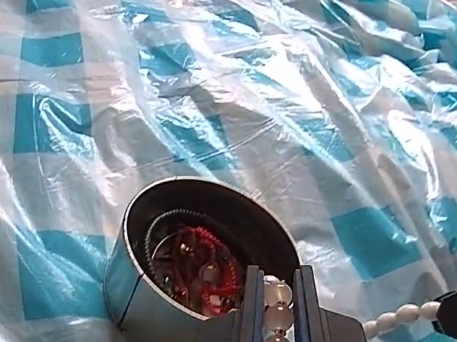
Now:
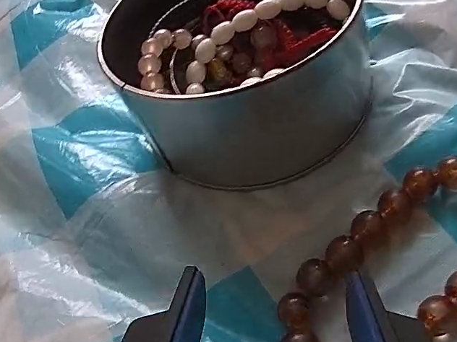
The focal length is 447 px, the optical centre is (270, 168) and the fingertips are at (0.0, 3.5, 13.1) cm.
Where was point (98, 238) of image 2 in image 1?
out of view
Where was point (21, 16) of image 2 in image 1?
[28, 97]
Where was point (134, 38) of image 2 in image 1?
[143, 226]
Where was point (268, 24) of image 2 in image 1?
[218, 262]
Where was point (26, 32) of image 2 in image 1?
[29, 119]
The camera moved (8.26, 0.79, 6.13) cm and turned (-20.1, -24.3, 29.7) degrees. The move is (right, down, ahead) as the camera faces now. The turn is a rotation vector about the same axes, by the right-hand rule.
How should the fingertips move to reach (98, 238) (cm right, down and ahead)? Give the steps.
Same point in image 1: out of view, so can't triangulate
Depth by eye ≈ 15.7 cm
Right of the camera ≈ -6.4 cm
Down from the camera ≈ 2.6 cm
From the fingertips = (right, down, depth) − fingertips = (-6.4, 2.6, 15.7) − (0.0, 3.5, 13.1) = (-6.4, -0.9, 2.6) cm
Would closing now pinch that exact spot? no
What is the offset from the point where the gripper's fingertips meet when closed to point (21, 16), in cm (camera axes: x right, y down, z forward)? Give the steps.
Same point in image 1: (28, 97)
Lens distortion: too large to triangulate
Depth by eye ≈ 24.1 cm
Right of the camera ≈ -15.9 cm
Down from the camera ≈ -9.7 cm
From the fingertips = (right, down, depth) − fingertips = (-15.9, -9.7, 24.1) − (0.0, 3.5, 13.1) = (-15.9, -13.2, 11.0) cm
Would closing now pinch that exact spot? no
